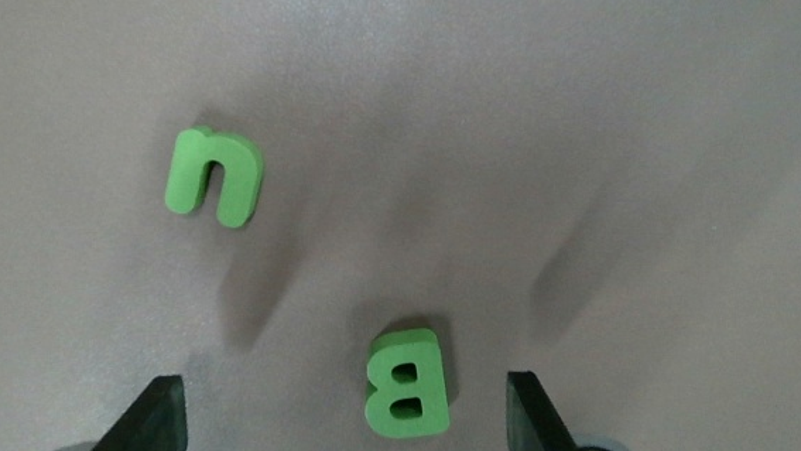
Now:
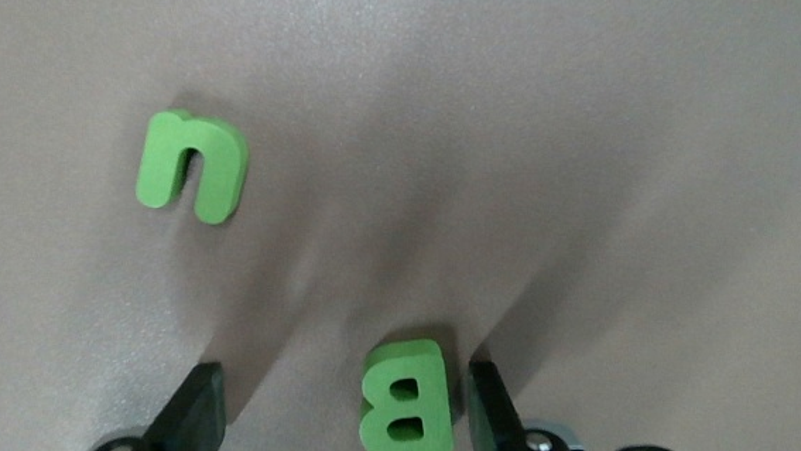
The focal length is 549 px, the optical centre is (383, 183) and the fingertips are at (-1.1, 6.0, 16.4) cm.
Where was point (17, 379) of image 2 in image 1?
[58, 367]
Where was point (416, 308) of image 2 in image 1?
[414, 301]
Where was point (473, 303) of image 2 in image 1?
[466, 296]
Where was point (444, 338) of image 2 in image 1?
[439, 327]
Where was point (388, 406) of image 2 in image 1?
[391, 388]
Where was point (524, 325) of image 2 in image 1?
[513, 315]
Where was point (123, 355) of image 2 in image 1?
[152, 345]
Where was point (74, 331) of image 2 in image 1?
[108, 324]
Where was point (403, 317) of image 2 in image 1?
[403, 309]
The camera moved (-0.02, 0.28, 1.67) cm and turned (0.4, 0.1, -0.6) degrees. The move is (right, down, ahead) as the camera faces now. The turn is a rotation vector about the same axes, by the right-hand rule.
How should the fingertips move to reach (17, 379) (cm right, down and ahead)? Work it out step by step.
Match in image 1: (58, 367)
Lens distortion: small
Corrected for the turn = (58, 367) rotated by (-0.4, -0.1, 0.6) degrees = (54, 368)
Shift in x = 54 - 17 = 37 px
Pixels from centre = 54 - 383 = -329 px
Depth = (focal length * move right - pixels from centre * move ahead) / shift = (549 * (-0.02) - (-329) * 1.67) / 37 = (-10.98 - (-549.43)) / 37 = 538.45 / 37 = 14.6 cm
Right of the camera ~ -9.9 cm
Down from the camera ~ 5.3 cm
Offset = (right, down, depth) - fingertips = (-9.9, 5.3, 14.6) - (-1.1, 6.0, 16.4) = (-8.8, -0.7, -1.8) cm
Between the fingers? no
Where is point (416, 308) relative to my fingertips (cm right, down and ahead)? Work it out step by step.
Match in image 1: (414, 301)
Lens distortion: small
Corrected for the turn = (414, 301) rotated by (-0.4, -0.1, 0.6) degrees = (412, 305)
Shift in x = 412 - 416 = -4 px, too small to triangulate
Depth by eye ~ 14.4 cm
Right of the camera = (x - centre x) * depth / focal length = (416 - 383) * 14.4 / 549 = 0.9 cm
Down from the camera = (y - centre y) * depth / focal length = (308 - 183) * 14.4 / 549 = 3.3 cm
Offset = (right, down, depth) - fingertips = (0.9, 3.3, 14.4) - (-1.1, 6.0, 16.4) = (2.0, -2.7, -2.0) cm
Between the fingers? no
